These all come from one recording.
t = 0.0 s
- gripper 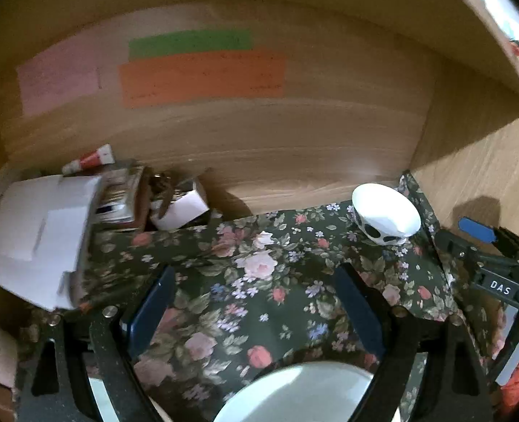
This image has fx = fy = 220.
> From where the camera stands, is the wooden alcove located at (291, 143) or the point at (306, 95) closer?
the point at (306, 95)
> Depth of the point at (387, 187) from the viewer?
approximately 0.400 metres
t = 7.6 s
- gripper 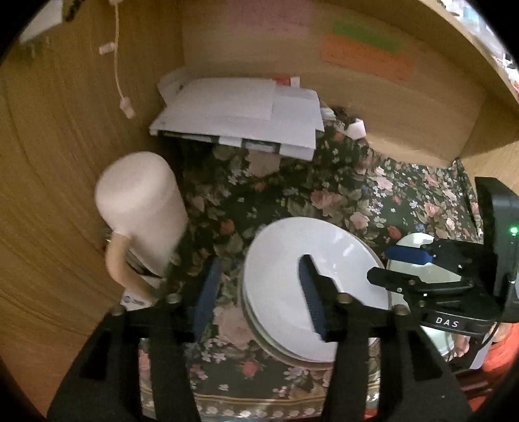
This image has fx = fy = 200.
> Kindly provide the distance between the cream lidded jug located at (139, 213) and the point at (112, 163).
approximately 0.079 metres
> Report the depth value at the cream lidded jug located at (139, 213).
approximately 0.140 metres
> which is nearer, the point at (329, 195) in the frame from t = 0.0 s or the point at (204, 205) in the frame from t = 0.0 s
the point at (204, 205) in the frame from t = 0.0 s
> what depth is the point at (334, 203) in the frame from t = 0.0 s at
approximately 0.419 metres
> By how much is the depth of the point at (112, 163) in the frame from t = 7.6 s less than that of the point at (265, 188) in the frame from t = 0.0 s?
0.206 metres
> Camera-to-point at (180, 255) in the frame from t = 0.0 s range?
approximately 0.258 metres
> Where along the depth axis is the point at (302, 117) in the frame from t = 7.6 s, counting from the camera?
approximately 0.230 metres
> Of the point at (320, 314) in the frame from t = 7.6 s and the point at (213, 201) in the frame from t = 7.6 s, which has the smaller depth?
the point at (320, 314) in the frame from t = 7.6 s
